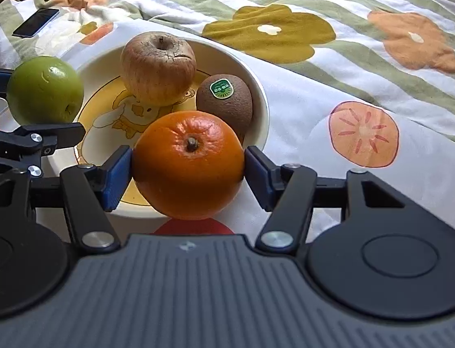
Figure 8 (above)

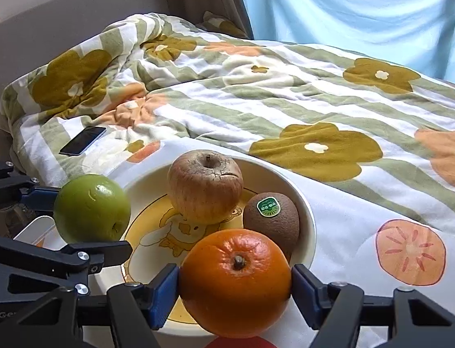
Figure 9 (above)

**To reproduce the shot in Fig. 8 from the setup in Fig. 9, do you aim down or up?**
down

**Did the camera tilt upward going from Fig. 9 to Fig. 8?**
no

